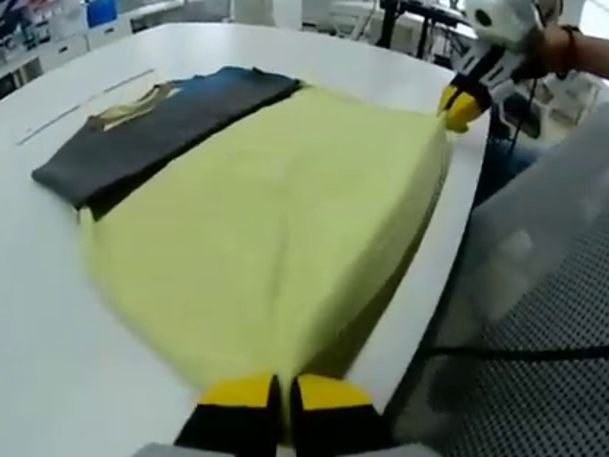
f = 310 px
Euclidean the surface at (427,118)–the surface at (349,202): 18.5 cm
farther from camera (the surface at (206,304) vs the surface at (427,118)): The surface at (427,118)
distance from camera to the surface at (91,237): 18.9 cm
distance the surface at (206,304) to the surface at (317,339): 6.2 cm
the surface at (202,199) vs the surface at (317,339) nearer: The surface at (317,339)
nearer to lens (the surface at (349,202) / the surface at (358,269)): The surface at (358,269)
